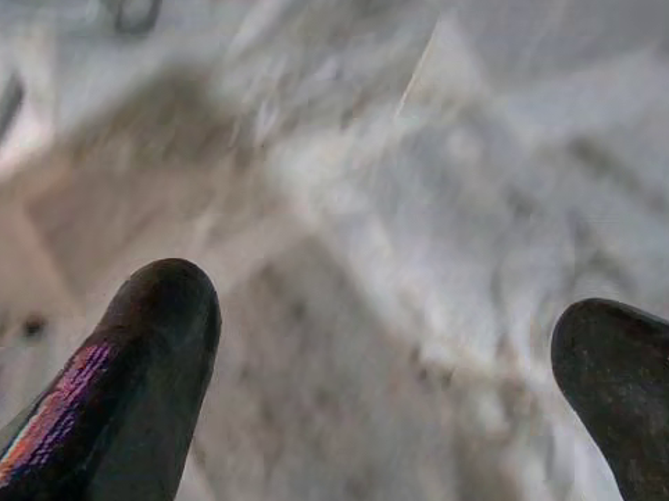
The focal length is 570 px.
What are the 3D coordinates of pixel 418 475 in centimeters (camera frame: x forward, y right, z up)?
(69.6, 10.6, -28.4)

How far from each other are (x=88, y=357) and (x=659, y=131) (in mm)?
937

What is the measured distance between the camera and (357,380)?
753 millimetres

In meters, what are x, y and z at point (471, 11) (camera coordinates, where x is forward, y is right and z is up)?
(0.931, 0.224, 0.389)

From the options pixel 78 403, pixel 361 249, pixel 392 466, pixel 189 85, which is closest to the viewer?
pixel 78 403

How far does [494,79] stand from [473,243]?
275mm

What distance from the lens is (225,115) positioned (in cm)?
93.1

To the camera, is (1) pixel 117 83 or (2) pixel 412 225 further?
(1) pixel 117 83

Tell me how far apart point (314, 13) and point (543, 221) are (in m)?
0.520

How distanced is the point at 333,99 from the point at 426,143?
168 millimetres

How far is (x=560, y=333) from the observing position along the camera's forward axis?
99 millimetres

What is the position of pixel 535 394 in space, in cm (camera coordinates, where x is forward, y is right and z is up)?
(71.0, 25.9, -18.6)

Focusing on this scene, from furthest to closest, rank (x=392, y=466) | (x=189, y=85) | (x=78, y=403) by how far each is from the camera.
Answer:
(x=189, y=85), (x=392, y=466), (x=78, y=403)

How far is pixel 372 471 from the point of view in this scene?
27.78 inches

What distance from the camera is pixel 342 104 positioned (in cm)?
90.8

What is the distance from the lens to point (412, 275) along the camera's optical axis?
797mm

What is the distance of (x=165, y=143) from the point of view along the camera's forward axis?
0.929 metres

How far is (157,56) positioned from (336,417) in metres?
0.681

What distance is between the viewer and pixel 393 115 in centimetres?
88.8

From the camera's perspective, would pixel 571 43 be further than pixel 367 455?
Yes

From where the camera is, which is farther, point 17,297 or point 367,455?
point 17,297

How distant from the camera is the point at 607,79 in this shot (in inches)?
33.94

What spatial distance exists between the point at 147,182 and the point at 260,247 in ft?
0.721
